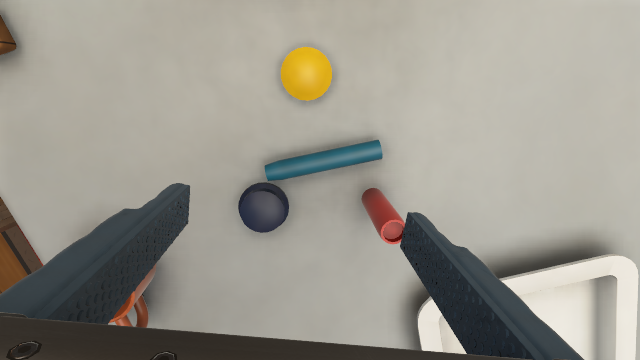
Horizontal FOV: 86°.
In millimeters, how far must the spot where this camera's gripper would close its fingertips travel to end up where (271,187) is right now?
146

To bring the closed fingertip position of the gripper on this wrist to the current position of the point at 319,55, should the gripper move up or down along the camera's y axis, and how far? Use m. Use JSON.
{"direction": "up", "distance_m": 0.136}

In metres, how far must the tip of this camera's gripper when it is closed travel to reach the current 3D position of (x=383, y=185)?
0.173

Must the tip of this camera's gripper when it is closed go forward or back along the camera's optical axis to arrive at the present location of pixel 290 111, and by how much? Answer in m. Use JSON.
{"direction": "forward", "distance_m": 0.128}

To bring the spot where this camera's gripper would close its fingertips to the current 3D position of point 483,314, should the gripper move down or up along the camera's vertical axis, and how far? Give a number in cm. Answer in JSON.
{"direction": "down", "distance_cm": 2.5}

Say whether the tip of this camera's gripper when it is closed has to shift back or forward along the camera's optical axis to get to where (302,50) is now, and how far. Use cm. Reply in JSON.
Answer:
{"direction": "forward", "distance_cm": 10.6}

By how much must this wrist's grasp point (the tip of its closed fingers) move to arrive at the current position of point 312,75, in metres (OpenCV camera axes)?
(0.005, -0.117, 0.105)

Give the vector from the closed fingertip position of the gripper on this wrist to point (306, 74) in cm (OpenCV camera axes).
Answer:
(0.0, -11.8, 10.4)

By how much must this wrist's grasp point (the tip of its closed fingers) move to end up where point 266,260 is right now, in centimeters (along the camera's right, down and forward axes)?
(-4.6, 6.5, 16.9)

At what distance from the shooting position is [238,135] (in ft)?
1.109

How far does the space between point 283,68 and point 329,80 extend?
4.4 centimetres

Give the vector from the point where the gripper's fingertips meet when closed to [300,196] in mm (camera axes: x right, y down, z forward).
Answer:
(-8, -5, 151)

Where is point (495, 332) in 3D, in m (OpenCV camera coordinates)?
(0.058, 0.051, 0.114)

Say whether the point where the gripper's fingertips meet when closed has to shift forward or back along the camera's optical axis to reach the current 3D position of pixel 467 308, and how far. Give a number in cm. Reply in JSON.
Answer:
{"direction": "back", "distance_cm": 7.5}

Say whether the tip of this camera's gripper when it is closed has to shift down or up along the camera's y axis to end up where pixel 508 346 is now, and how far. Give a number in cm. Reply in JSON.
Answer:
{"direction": "down", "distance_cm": 3.0}

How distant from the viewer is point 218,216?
1.177ft

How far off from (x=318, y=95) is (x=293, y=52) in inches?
1.75

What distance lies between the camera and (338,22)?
12.43 inches

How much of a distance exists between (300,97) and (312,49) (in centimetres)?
4.4

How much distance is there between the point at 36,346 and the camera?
0.204ft
